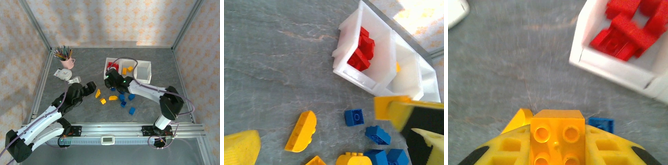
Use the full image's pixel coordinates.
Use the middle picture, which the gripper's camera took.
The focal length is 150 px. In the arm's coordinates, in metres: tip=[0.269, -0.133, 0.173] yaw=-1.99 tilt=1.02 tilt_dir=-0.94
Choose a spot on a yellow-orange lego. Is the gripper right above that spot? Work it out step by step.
Yellow-orange lego: pixel (384, 105)
Spot straight below the gripper: (263, 140)
Gap right in the image ≈ 0.126 m
Gap up in the image ≈ 0.044 m
Image right, in the arm's axes = (cos(yaw), sin(yaw)) = (cos(-1.99), sin(-1.99)) = (-0.407, -0.913)
Image up, in the arm's axes = (-sin(yaw), cos(yaw)) = (0.913, -0.407)
Move = gap right × image right + gap up × image up = 0.126 × (-0.407, -0.913) + 0.044 × (0.913, -0.407) = (-0.011, -0.133) m
Goal = tip + move = (0.269, -0.133) + (-0.011, -0.133) = (0.258, -0.266) m
Distance to move = √((-0.011)² + (-0.133)²) = 0.133 m
Lined up (within 0.02 m)? 0.133 ≥ 0.02, so no
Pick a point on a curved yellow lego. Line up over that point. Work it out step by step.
Curved yellow lego: pixel (302, 131)
Spot straight below the gripper: (263, 140)
Gap right in the image ≈ 0.044 m
Gap up in the image ≈ 0.013 m
Image right, in the arm's axes = (cos(yaw), sin(yaw)) = (cos(-1.99), sin(-1.99)) = (-0.407, -0.913)
Image up, in the arm's axes = (-sin(yaw), cos(yaw)) = (0.913, -0.407)
Move = gap right × image right + gap up × image up = 0.044 × (-0.407, -0.913) + 0.013 × (0.913, -0.407) = (-0.006, -0.045) m
Goal = tip + move = (0.269, -0.133) + (-0.006, -0.045) = (0.263, -0.178) m
Distance to move = √((-0.006)² + (-0.045)²) = 0.045 m
Lined up before the move (within 0.02 m)? 0.045 ≥ 0.02, so no
